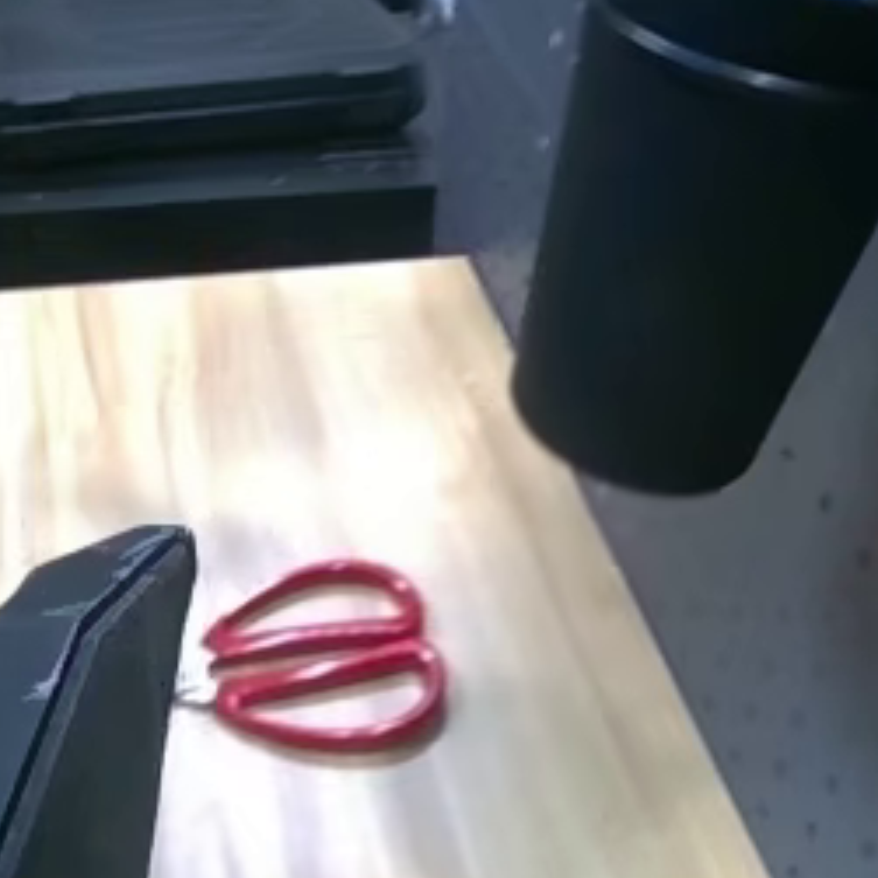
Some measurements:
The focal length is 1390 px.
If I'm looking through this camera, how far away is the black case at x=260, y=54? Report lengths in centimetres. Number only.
102.7
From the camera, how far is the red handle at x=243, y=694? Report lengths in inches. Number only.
20.2
